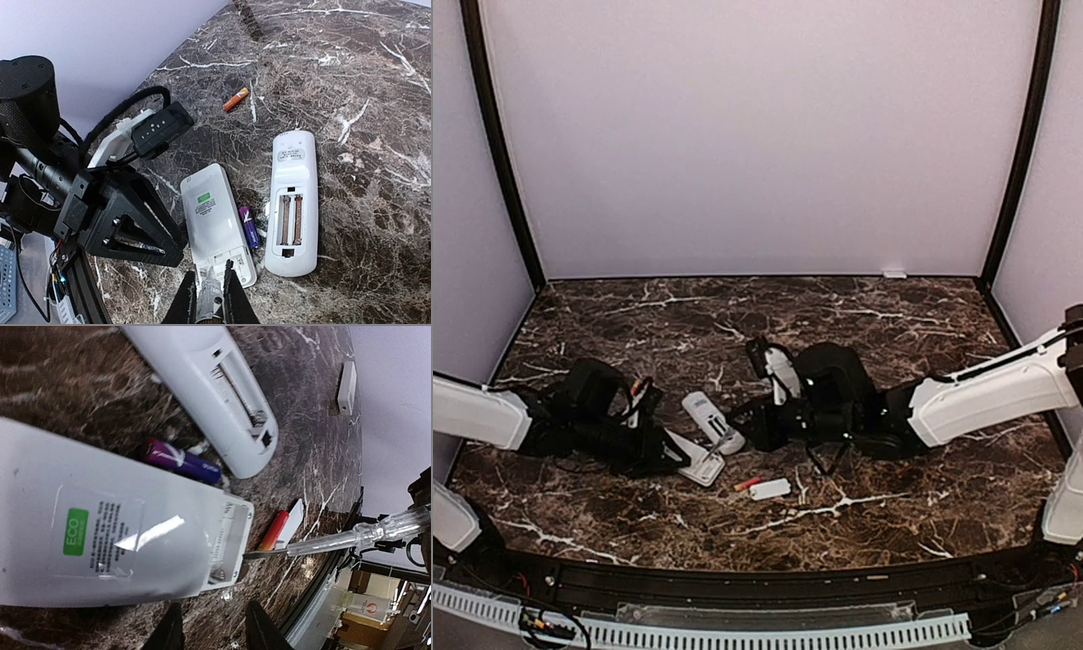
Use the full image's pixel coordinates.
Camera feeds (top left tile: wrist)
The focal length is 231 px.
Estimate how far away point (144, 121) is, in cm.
18.4
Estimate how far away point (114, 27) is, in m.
0.47
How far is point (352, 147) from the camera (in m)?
0.20
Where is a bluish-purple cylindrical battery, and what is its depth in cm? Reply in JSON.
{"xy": [251, 227], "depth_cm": 20.7}
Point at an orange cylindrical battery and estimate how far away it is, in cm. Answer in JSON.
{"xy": [235, 99], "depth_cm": 31.1}
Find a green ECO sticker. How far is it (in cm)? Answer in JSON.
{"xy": [203, 198], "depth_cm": 24.2}
